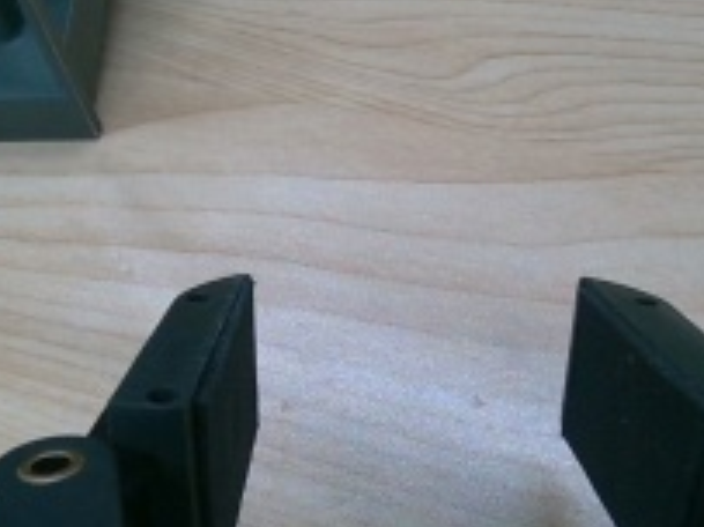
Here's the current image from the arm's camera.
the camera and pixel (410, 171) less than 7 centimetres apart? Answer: nope
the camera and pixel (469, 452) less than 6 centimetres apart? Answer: nope
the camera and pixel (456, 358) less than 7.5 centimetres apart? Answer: nope
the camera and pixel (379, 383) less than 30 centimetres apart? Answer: yep
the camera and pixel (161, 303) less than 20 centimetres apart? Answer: yep
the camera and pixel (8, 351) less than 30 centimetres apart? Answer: yep
